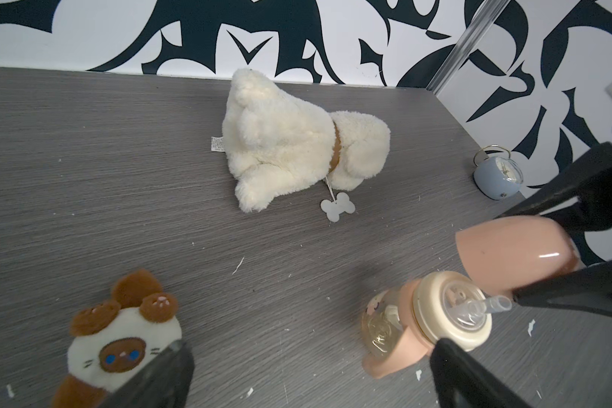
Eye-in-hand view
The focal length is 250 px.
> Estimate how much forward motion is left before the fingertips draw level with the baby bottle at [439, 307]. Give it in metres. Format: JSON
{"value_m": 0.081}
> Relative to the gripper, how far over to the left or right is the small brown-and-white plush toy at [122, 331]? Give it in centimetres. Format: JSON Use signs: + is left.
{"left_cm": 14.3}
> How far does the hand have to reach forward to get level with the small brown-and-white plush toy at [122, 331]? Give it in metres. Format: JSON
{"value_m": 0.071}
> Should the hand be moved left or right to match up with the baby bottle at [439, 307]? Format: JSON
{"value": "right"}
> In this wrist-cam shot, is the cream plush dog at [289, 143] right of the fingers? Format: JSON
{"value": false}
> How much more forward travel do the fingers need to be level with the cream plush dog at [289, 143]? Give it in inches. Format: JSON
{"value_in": 9.2}
